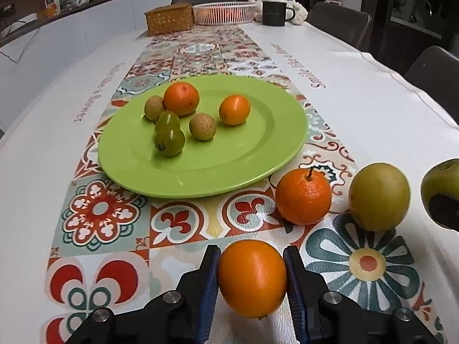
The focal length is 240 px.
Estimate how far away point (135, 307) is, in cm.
13.0
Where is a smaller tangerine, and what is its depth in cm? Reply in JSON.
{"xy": [235, 105], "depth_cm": 23.4}
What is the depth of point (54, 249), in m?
0.152
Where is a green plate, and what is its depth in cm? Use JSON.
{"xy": [244, 153], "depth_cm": 21.7}
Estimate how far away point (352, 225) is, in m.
0.176
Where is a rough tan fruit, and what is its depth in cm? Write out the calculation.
Pixel: (203, 127)
Edge pixels: (189, 126), (216, 126)
Apparent size = 216 − 189 = 27 px
Real size ≈ 2.6 cm
Distance = focal length × real size ÷ apparent size = 240 × 2.6 ÷ 27 = 23.1 cm
